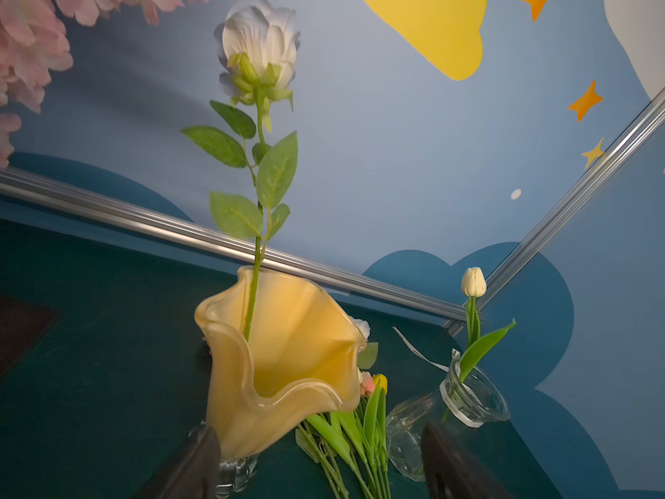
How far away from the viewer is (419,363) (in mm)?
638

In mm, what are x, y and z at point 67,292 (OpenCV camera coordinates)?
(-363, 55, 364)

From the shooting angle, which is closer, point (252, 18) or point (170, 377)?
point (252, 18)

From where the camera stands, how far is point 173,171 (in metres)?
0.478

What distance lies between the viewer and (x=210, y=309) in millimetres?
196

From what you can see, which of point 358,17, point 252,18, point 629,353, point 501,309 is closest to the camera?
point 252,18

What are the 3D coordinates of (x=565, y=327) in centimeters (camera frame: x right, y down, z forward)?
(54.7, 17.2, 67.3)

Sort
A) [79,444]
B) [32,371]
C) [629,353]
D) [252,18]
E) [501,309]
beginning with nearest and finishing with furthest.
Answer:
[252,18]
[79,444]
[32,371]
[629,353]
[501,309]

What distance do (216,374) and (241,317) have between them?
47 mm

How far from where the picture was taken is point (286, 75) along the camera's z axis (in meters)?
0.214

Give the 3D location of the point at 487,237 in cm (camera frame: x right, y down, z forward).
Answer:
(40.8, -2.6, 76.0)

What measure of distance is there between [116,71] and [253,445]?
18.85 inches

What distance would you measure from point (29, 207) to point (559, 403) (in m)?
1.087

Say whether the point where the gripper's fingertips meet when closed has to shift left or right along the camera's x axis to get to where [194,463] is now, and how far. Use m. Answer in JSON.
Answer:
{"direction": "left", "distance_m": 0.033}

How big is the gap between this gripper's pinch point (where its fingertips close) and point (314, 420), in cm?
32.4

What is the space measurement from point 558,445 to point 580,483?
6.6 cm

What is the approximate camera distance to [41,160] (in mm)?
414

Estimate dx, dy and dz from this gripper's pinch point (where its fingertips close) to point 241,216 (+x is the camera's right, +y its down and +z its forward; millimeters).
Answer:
(-69, -80, 129)

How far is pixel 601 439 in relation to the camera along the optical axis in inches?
22.22

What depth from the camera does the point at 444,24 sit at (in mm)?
459

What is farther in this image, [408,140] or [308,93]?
[408,140]

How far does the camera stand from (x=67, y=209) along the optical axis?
1.336 feet

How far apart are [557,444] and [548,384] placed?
0.384ft

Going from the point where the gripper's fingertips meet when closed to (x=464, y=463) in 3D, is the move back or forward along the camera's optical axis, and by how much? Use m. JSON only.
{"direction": "back", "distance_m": 0.020}

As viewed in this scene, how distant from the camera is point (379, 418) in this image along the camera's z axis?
0.435 meters

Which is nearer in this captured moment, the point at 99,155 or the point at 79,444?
the point at 79,444

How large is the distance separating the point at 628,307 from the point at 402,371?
47.8 centimetres
